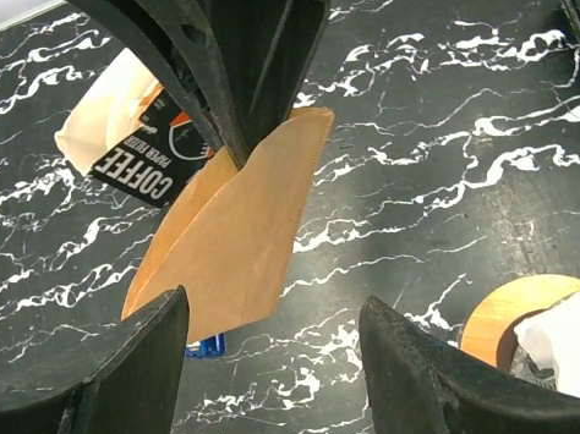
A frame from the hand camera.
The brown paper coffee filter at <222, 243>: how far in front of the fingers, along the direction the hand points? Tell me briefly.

4.5 cm ahead.

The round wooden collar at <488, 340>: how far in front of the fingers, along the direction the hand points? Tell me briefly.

5.7 cm ahead.

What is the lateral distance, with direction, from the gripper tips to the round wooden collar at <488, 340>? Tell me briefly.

Looks like 12.5 cm right.

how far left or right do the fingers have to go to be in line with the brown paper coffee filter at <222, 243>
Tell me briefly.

2.1 cm left or so.

